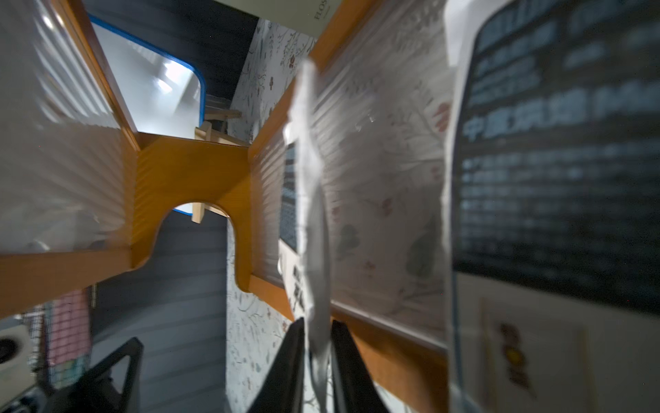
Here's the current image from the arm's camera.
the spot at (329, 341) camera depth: 0.085 meters
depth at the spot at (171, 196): 0.284 meters
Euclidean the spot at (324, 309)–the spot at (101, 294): 0.674 meters
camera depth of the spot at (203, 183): 0.303 meters
